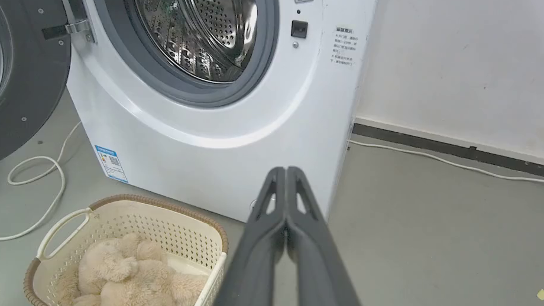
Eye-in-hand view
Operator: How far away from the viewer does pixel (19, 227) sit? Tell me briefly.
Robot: The camera is 0.700 m from pixel (19, 227).
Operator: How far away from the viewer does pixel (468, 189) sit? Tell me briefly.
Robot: The camera is 0.843 m from pixel (468, 189).
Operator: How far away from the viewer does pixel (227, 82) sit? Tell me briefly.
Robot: The camera is 0.533 m from pixel (227, 82).
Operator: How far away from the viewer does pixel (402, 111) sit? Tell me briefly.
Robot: The camera is 0.945 m from pixel (402, 111).
